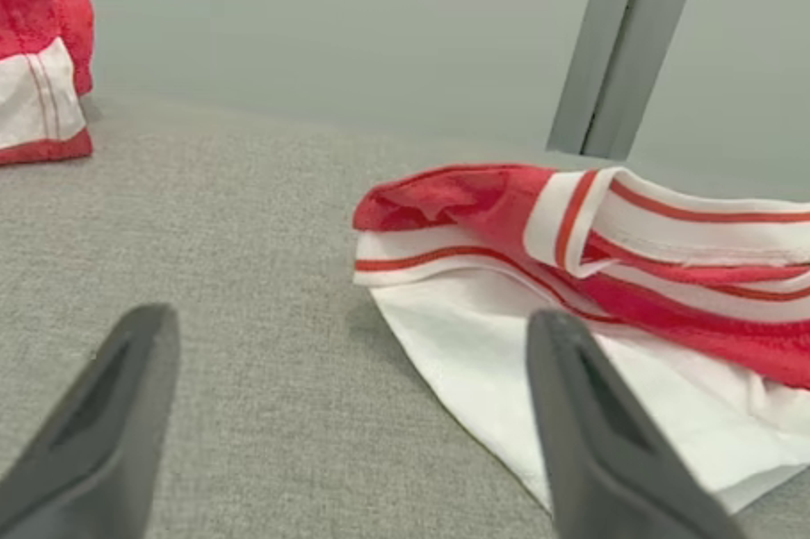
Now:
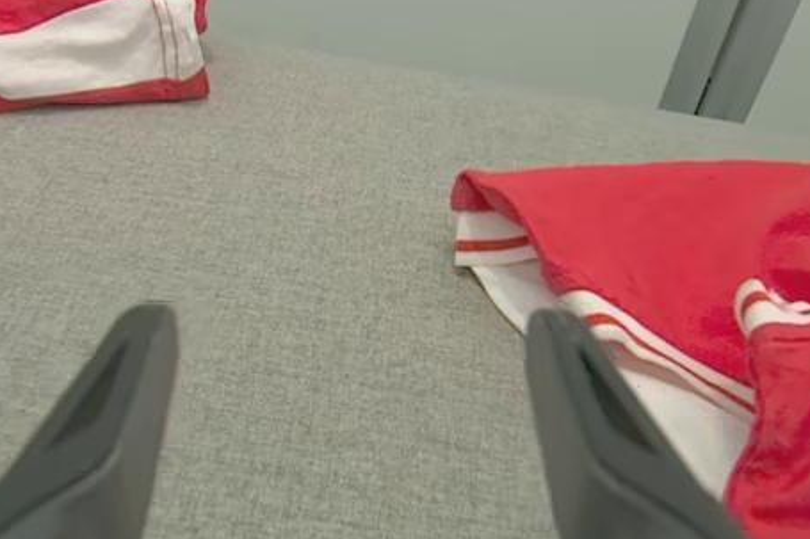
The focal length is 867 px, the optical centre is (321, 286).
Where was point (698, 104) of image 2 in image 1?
[582, 144]
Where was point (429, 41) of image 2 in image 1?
[324, 88]
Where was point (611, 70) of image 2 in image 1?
[498, 110]
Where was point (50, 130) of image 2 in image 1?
out of view
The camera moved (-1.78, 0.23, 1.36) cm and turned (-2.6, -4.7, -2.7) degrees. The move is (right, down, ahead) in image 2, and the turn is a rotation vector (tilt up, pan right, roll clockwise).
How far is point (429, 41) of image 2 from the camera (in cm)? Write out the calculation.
Same point in image 1: (324, 88)
Lens distortion: small
With the camera's turn undone = (324, 88) rotated by (2.6, 4.7, 2.7) degrees = (406, 47)
Parallax in x = 406 − 429 = -23 px
Pixels from centre = 406 − 321 = 85 px
Depth = (focal length × move right − pixels from centre × move ahead) ÷ parallax = (867 × (-1.78) − 85 × 1.36) ÷ (-23) = (-1543.26 − 115.6) ÷ (-23) = -1658.86 ÷ (-23) = 72.1 cm
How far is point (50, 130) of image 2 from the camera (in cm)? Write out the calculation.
Same point in image 1: out of view, so can't triangulate
Estimated depth ≈ 33.0 cm
